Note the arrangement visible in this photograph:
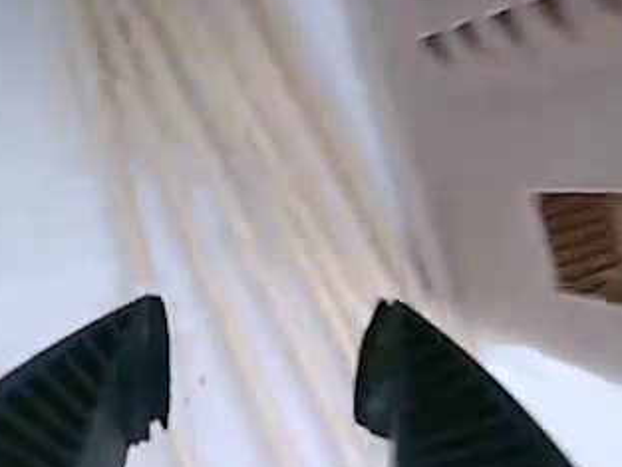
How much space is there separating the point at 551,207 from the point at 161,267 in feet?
0.305

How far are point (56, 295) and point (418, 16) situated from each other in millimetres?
111

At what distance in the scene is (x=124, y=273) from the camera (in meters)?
0.221

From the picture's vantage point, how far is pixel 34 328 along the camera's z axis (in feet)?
0.704

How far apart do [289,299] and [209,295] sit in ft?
0.069

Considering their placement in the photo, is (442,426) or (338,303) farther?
(338,303)

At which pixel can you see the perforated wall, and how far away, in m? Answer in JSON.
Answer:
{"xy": [589, 18], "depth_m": 0.164}

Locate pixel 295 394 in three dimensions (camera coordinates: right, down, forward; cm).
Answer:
(-0.4, 4.1, 23.5)

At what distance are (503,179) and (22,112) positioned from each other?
11.5 cm

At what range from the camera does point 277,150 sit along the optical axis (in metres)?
0.232

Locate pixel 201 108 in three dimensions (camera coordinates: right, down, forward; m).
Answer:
(-0.028, -0.032, 0.225)

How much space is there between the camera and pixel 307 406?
236 millimetres

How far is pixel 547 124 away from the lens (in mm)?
185

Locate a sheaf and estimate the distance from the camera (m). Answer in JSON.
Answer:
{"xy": [213, 134], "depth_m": 0.226}

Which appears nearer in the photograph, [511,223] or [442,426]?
[442,426]

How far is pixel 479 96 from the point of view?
20.3 cm

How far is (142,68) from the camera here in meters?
0.220

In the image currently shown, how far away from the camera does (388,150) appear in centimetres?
24.5
